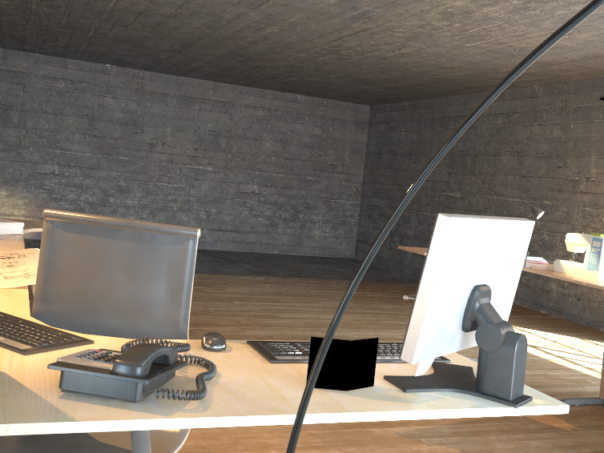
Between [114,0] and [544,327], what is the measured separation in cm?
494

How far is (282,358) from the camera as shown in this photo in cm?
169

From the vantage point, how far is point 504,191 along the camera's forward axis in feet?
27.7

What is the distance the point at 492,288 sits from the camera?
65.7 inches

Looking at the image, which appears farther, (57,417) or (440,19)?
(440,19)

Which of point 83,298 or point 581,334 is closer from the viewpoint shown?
point 83,298

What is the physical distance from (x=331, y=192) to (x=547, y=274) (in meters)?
7.38

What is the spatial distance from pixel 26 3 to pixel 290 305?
3724 millimetres

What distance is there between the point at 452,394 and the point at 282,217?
9909 millimetres

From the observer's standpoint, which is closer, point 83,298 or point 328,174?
point 83,298

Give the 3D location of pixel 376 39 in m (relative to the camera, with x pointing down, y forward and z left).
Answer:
(-1.72, 6.38, -0.68)

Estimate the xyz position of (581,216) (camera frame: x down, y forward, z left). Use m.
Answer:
(-0.10, 7.27, -2.88)

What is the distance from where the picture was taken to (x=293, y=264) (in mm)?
10305

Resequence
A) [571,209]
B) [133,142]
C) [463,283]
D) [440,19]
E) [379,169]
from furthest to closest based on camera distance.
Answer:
1. [379,169]
2. [133,142]
3. [571,209]
4. [440,19]
5. [463,283]

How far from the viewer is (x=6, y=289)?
2189mm

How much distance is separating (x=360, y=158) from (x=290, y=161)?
1274 millimetres

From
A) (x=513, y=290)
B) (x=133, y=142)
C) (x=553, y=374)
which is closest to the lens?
(x=513, y=290)

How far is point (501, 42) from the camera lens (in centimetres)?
596

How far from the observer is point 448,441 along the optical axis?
345 cm

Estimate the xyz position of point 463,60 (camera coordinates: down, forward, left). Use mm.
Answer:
(-1661, 6935, -1617)

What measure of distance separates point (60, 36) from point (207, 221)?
3.84 meters

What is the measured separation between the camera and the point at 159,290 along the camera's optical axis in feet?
6.02

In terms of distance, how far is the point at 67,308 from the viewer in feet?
6.22
